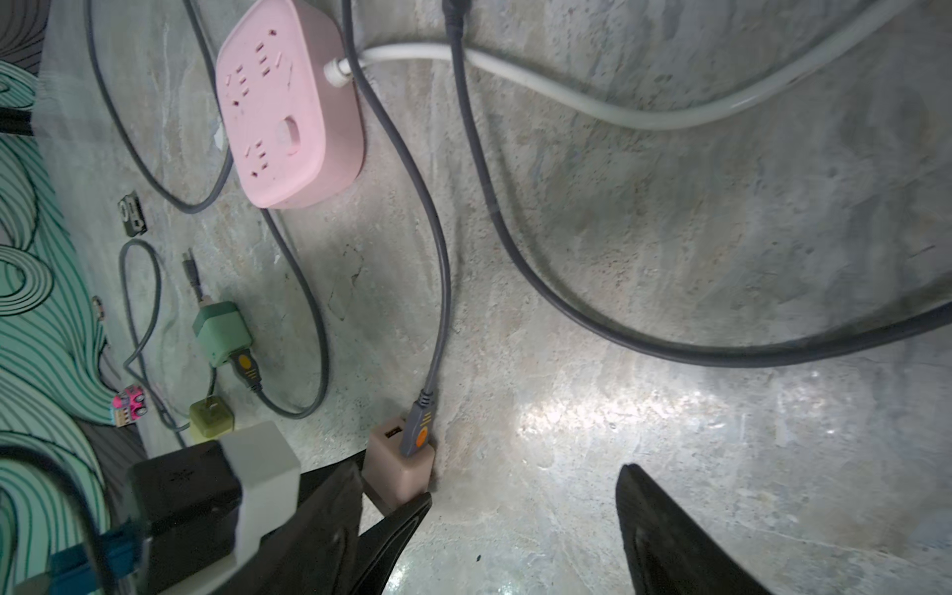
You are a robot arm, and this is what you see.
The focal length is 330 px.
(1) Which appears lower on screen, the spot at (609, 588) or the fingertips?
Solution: the spot at (609, 588)
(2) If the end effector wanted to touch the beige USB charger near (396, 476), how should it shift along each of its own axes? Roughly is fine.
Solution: left 0.05 m, down 0.10 m and forward 0.07 m
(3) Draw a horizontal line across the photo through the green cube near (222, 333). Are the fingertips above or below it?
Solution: below
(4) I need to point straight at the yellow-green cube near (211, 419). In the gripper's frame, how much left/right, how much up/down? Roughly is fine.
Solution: left 0.30 m and down 0.19 m
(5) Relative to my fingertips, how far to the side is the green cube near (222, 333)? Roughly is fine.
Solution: left 0.24 m
